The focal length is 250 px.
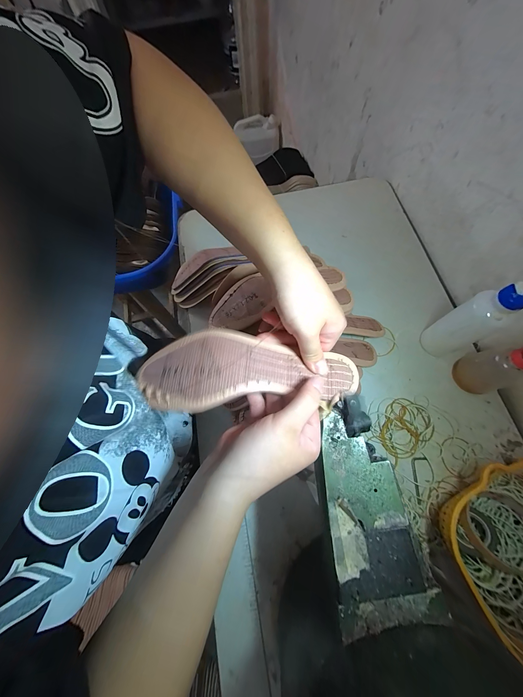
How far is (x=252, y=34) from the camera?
1319 mm

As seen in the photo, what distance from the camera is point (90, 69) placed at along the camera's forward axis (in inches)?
7.48

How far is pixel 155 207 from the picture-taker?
2.172ft

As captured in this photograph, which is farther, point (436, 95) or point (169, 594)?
point (436, 95)

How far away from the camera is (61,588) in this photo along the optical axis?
0.553ft

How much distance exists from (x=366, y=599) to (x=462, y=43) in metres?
0.735

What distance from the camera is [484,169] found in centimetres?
38.4

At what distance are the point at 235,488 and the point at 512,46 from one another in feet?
2.035

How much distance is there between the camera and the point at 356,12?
61.9cm

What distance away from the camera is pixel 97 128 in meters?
0.202

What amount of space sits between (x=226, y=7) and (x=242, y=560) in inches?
110.04

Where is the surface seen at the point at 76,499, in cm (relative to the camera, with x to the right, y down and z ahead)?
(-13.2, 10.8, 17.7)

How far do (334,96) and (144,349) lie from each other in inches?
42.50

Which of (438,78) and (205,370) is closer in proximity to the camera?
(205,370)

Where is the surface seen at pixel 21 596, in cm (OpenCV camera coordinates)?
(-14.5, 15.1, 15.0)

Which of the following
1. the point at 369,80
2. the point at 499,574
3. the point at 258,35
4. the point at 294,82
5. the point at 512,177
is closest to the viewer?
the point at 499,574

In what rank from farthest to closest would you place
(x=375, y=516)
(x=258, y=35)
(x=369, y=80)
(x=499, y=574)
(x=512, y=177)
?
(x=258, y=35) > (x=369, y=80) > (x=512, y=177) > (x=499, y=574) > (x=375, y=516)

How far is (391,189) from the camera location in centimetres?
59.8

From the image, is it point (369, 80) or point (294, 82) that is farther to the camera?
point (294, 82)

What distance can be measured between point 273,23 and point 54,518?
1.910 m

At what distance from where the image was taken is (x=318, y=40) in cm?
84.4

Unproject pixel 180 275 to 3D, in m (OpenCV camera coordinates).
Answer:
(-0.172, -0.157, 0.529)

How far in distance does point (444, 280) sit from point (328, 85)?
87.1 centimetres
